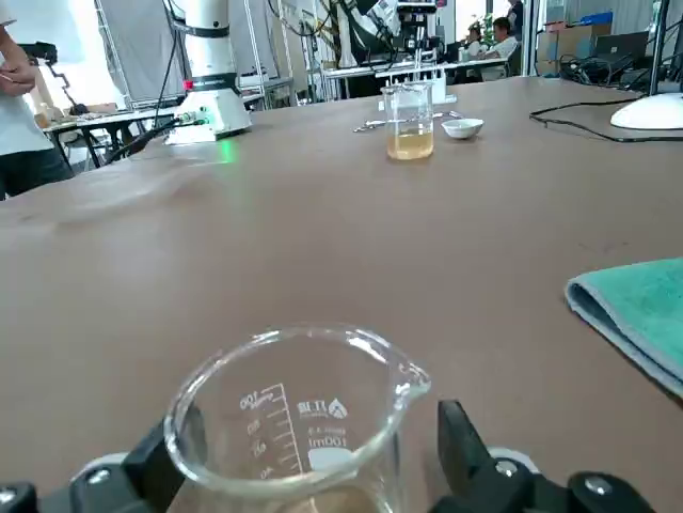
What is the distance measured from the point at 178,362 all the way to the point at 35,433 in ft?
0.234

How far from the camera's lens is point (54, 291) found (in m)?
0.347

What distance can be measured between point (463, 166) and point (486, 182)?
8.1cm

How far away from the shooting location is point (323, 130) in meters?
0.979

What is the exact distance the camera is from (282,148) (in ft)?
2.742

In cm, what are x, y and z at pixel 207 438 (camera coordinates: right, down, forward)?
(-4.1, 5.5, 12.5)

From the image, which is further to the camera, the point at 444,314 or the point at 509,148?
the point at 509,148

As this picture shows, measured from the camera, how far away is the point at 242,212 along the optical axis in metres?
0.481

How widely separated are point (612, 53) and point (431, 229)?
136.9cm

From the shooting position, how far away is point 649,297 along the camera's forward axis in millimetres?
217

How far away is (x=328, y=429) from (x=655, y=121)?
68.9cm

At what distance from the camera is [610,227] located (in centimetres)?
32.8

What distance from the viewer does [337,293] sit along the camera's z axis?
0.941 ft

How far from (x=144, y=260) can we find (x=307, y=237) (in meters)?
0.154

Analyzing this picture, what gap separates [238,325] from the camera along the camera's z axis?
265 millimetres

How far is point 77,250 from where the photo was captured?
1.413 ft

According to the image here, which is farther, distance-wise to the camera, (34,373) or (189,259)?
(189,259)

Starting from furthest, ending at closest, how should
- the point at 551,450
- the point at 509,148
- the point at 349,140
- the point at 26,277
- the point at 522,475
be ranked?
the point at 349,140, the point at 509,148, the point at 26,277, the point at 551,450, the point at 522,475

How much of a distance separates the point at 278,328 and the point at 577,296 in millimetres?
179

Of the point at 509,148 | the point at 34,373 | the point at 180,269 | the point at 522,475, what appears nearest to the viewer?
the point at 522,475

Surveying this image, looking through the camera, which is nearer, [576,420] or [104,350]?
[576,420]

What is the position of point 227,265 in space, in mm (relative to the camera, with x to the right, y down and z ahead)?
(-98, 6, 351)

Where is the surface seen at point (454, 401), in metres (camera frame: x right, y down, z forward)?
(0.040, 0.051, 0.148)
